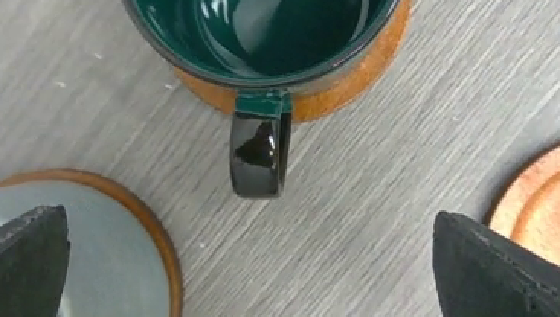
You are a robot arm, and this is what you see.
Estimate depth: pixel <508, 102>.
Depth: 10.8 inches.
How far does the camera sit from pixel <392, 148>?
Pixel <392, 148> sits about 11.0 inches away.
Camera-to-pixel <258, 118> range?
Approximately 8.1 inches.
